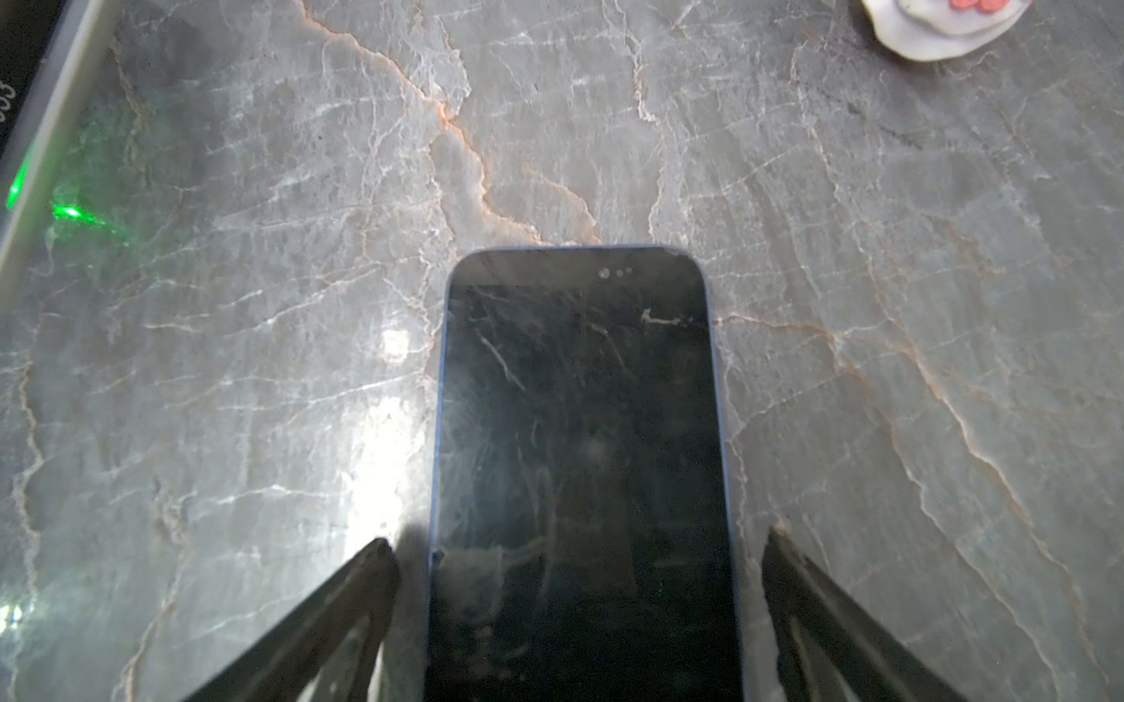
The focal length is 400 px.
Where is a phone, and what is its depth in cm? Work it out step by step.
Position in the image: (583, 574)
Edge pixels: (435, 475), (724, 473)
Size in pixels = √((724 - 435)² + (475 - 473)²) = 289 px
Real size ≈ 7.3 cm
Depth = focal length · real size / size in pixels = 400 · 7.3 / 289 = 10.1 cm
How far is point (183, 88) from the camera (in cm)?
13.0
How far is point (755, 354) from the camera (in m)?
0.115
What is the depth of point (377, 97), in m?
0.132
